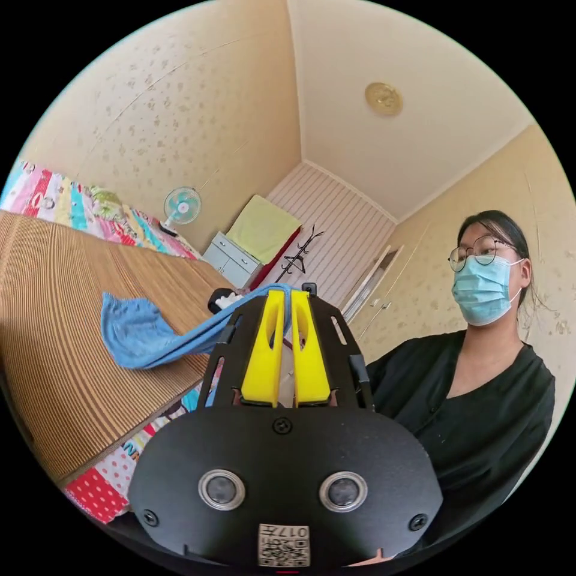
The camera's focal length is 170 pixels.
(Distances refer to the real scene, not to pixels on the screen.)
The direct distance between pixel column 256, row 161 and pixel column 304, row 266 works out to 196 centimetres.
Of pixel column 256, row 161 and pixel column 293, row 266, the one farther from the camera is pixel column 293, row 266.
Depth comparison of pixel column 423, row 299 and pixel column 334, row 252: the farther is pixel column 334, row 252.
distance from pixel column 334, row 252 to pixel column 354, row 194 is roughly 135 centimetres
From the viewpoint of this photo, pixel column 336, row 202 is 298 centimetres away.
